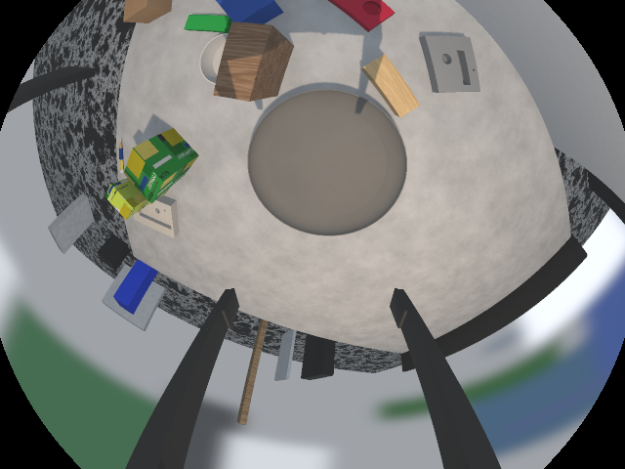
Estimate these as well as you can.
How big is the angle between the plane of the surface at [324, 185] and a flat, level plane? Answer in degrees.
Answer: 0
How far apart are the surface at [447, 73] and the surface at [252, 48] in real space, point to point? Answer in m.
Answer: 0.238
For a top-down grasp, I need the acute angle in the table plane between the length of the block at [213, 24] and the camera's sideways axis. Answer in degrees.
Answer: 23
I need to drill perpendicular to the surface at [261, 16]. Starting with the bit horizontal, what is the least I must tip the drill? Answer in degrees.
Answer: 0
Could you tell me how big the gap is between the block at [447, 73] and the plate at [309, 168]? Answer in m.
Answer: 0.082
